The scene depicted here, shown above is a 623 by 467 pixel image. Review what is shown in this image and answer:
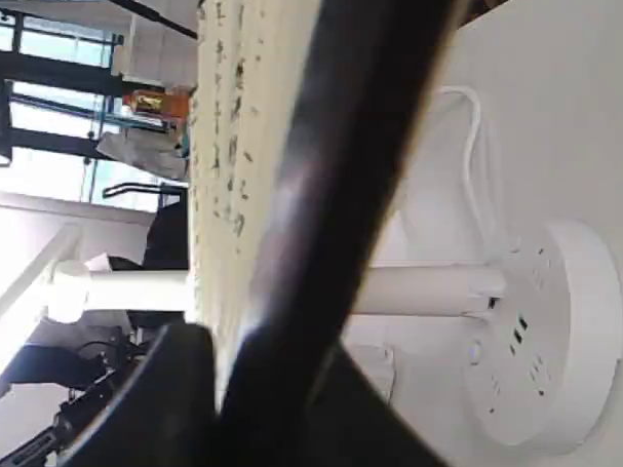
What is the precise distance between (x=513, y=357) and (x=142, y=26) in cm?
232.5

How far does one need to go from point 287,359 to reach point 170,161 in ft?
9.401

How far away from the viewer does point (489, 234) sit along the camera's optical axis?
705mm

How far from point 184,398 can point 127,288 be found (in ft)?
1.330

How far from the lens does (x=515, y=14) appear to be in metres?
0.702

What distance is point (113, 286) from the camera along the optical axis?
0.489 metres

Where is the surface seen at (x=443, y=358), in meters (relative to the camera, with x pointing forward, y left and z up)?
(0.762, -0.105, -0.099)

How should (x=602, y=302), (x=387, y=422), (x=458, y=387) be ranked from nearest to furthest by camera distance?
1. (x=387, y=422)
2. (x=602, y=302)
3. (x=458, y=387)

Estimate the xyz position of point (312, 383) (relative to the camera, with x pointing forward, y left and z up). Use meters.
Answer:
(0.094, 0.000, -0.015)

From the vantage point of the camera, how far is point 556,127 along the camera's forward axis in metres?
0.625

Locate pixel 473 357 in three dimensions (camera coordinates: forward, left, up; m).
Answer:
(0.636, -0.107, -0.082)

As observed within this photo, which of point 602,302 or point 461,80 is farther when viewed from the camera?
point 461,80

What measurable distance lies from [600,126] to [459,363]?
0.239 metres

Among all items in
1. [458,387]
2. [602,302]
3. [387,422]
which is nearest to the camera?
[387,422]

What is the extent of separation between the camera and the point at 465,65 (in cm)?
78.3

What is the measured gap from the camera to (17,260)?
370.3cm

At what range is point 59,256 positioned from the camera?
1.634ft

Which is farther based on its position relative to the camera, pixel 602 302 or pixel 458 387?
pixel 458 387

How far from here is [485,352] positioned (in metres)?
0.620

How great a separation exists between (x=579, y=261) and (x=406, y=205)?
0.353 metres

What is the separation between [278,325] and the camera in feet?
0.292

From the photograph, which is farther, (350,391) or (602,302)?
(602,302)

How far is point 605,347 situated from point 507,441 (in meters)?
0.095
